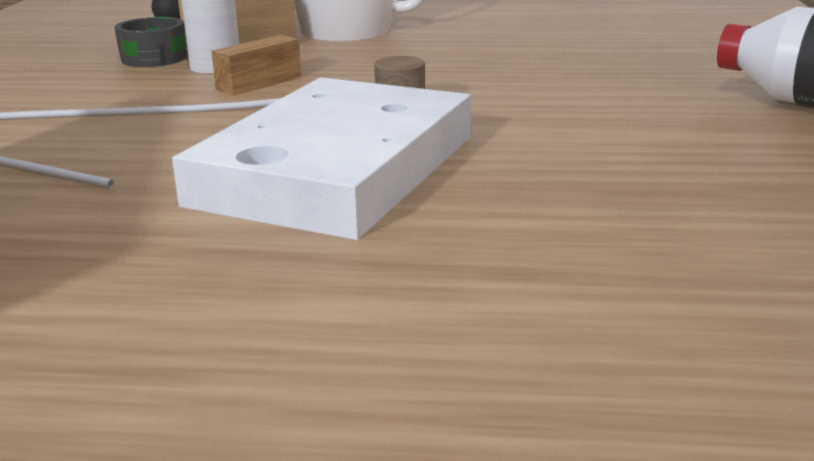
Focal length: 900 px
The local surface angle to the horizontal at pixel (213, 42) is 90 degrees.
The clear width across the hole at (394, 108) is 0.6 in.
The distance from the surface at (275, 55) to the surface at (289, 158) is 8.8 in.
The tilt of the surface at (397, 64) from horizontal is 1 degree.
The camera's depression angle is 26 degrees.
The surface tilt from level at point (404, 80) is 90 degrees.
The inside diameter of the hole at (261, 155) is 1.0 in.
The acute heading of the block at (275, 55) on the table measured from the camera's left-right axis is 46 degrees.
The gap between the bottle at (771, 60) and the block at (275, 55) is 11.4 in.
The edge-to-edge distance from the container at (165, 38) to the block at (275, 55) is 3.3 in.
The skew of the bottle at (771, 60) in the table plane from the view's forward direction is 53 degrees.
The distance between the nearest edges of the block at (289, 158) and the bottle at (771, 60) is 7.2 in.
